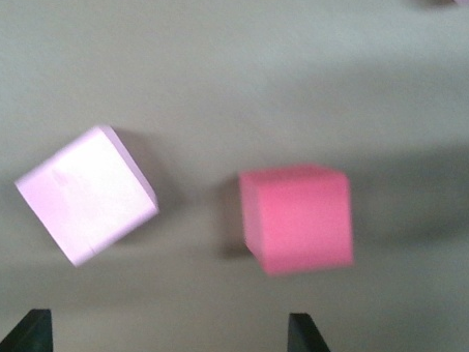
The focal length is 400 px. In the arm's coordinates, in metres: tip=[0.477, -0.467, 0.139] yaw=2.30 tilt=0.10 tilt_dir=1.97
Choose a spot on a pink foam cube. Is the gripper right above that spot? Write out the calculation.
Pink foam cube: at (90, 195)
Going straight down, the gripper lands at: (165, 240)
Error right in the image ≈ -0.044 m
Error up in the image ≈ 0.046 m
Image right, in the arm's axes = (cos(yaw), sin(yaw)) = (cos(2.30), sin(2.30)) = (-0.666, 0.746)
Image up, in the arm's axes = (-sin(yaw), cos(yaw)) = (-0.746, -0.666)
Move = error right × image right + error up × image up = -0.044 × (-0.666, 0.746) + 0.046 × (-0.746, -0.666) = (-0.005, -0.063) m
New position = tip + move = (0.477, -0.467) + (-0.005, -0.063) = (0.472, -0.530) m
Distance to move = √((-0.005)² + (-0.063)²) = 0.063 m
Lined up (within 0.02 m)? 0.063 ≥ 0.02, so no
